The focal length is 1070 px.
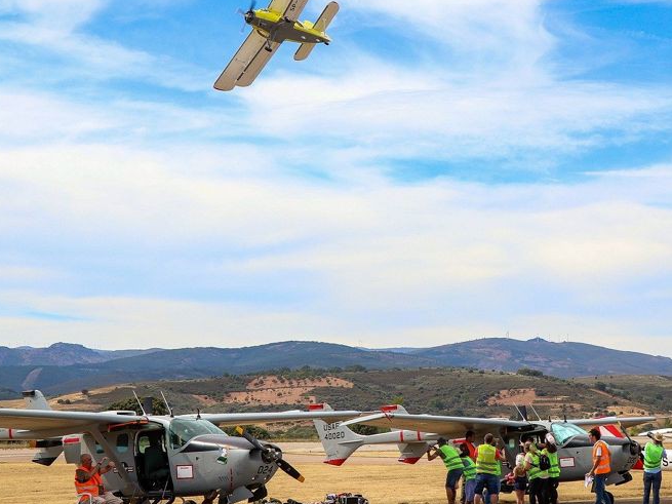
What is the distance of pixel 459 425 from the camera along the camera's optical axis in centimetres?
2630

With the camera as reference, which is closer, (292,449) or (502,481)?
(502,481)

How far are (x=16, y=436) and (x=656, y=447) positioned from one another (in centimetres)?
1289

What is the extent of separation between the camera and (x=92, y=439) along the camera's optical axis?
21.5 metres

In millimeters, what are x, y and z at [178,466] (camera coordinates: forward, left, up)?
(20576, 2995, -4076)

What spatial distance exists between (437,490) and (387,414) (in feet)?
24.6

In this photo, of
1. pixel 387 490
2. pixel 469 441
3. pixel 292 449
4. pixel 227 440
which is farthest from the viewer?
pixel 292 449

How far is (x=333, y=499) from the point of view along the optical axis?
24173mm

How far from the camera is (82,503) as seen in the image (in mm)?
20751

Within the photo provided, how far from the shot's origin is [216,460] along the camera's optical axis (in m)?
20.2

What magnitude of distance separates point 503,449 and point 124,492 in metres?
10.2

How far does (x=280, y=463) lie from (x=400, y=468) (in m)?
24.4

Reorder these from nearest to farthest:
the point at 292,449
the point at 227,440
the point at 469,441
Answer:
1. the point at 227,440
2. the point at 469,441
3. the point at 292,449

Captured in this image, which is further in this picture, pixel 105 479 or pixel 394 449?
pixel 394 449

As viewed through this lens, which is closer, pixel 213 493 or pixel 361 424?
pixel 213 493

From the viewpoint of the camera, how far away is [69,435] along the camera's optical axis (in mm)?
21884

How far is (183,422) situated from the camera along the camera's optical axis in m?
21.1

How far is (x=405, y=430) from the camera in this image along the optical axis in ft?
89.9

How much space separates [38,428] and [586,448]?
12.7m

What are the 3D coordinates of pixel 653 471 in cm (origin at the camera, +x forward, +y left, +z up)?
(2115, -635, -440)

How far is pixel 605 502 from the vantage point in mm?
22326

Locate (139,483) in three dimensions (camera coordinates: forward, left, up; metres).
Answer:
(21.02, 3.81, -4.49)

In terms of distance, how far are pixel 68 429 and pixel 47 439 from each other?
4.41ft
